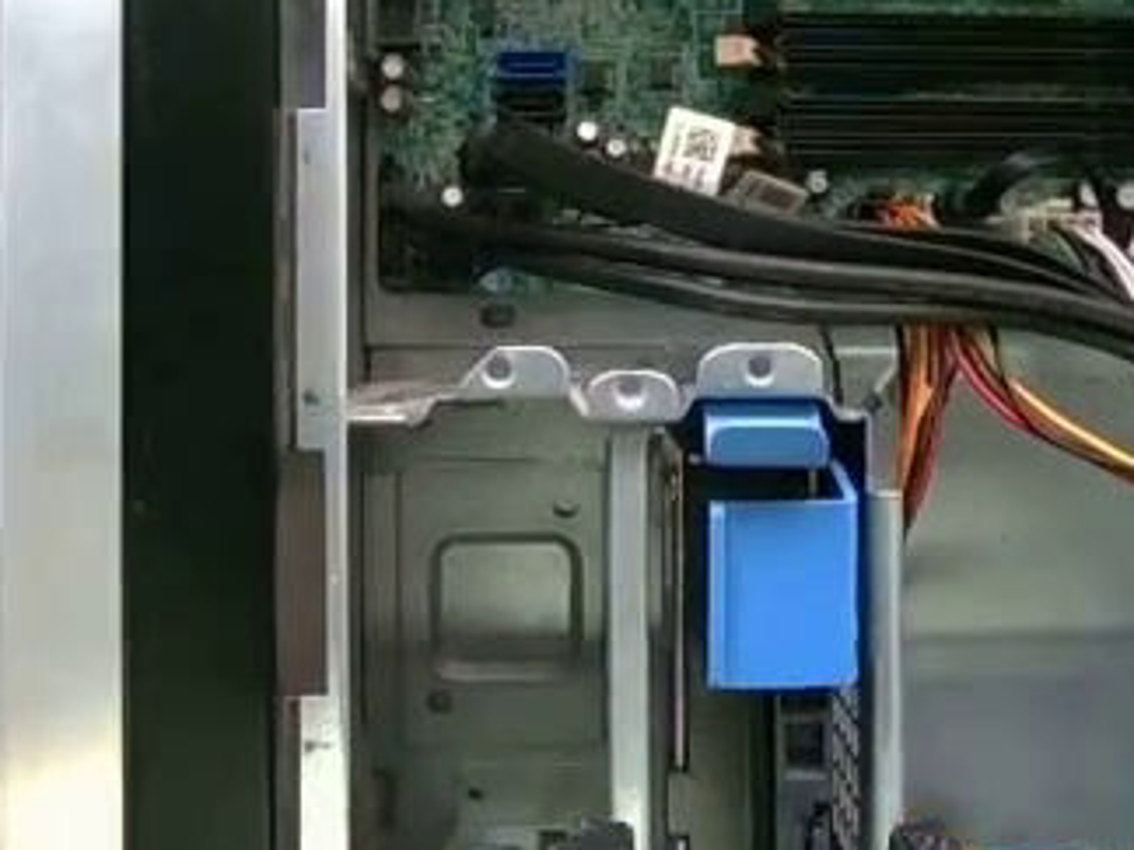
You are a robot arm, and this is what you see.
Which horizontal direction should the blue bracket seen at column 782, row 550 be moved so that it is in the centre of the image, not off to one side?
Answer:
left
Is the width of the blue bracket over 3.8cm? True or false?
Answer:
false
